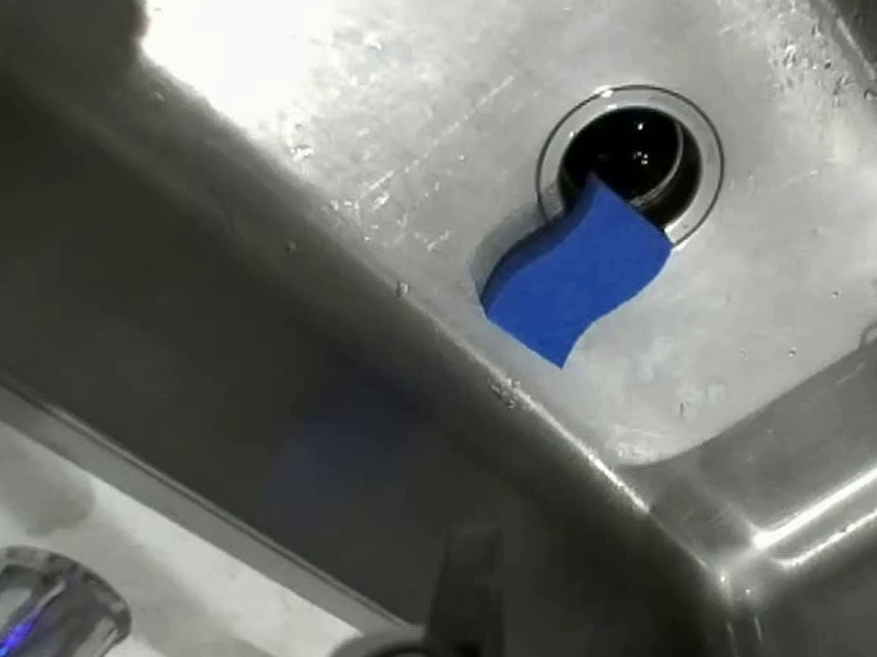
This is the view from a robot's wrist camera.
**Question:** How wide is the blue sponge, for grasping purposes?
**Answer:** 6.9 cm.

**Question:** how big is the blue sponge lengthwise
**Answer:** 11.2 cm.

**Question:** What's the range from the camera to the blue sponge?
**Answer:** 64.9 cm.

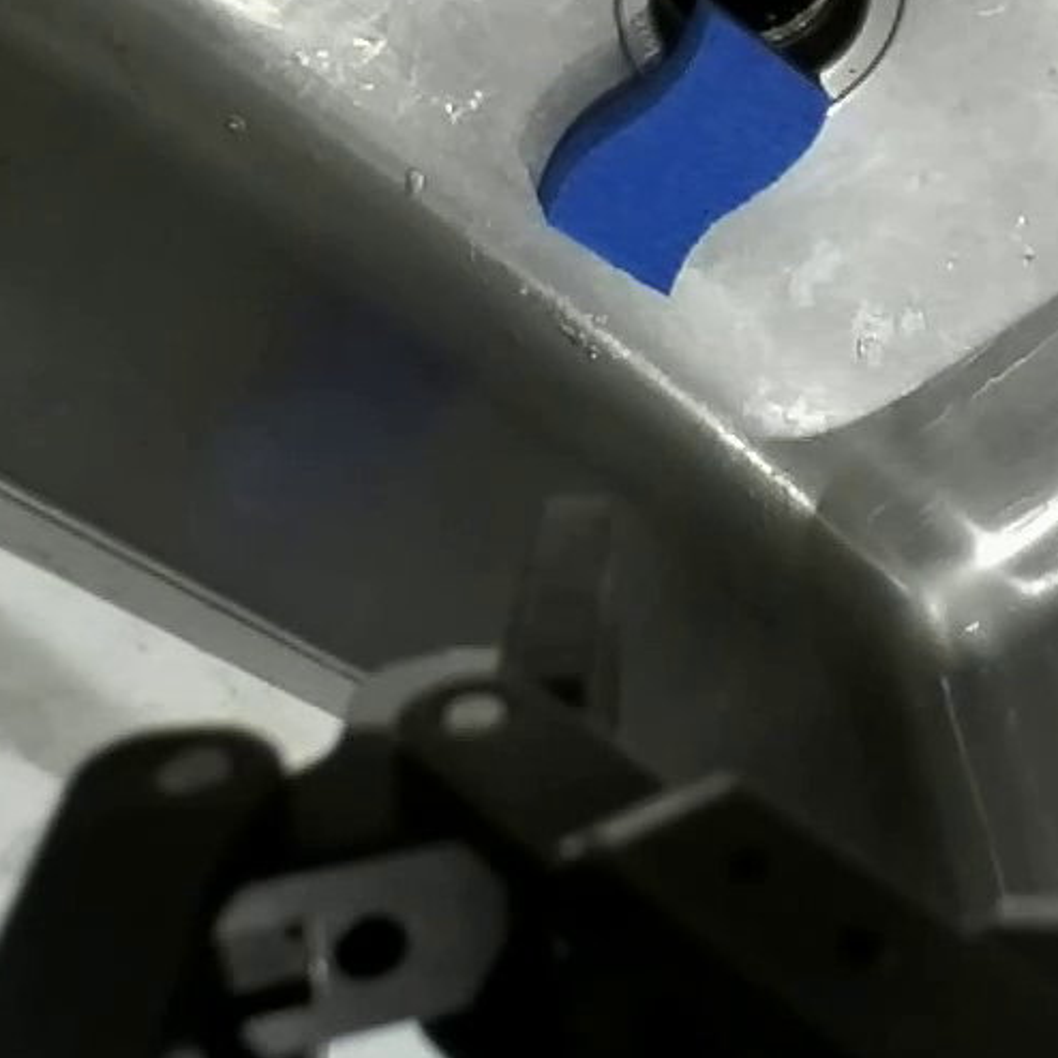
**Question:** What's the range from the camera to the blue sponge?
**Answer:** 64.2 cm.

